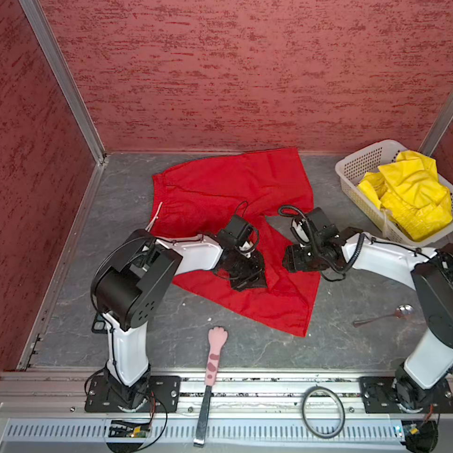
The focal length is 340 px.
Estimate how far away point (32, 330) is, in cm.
88.7
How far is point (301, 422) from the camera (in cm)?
72.2
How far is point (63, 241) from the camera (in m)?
1.04
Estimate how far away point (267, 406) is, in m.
0.74
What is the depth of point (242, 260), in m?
0.83
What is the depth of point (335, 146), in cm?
125.1
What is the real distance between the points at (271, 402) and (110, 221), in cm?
67.6
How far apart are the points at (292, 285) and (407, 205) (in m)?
0.41
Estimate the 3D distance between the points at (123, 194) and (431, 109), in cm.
106.6
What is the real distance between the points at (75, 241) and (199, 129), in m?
0.54
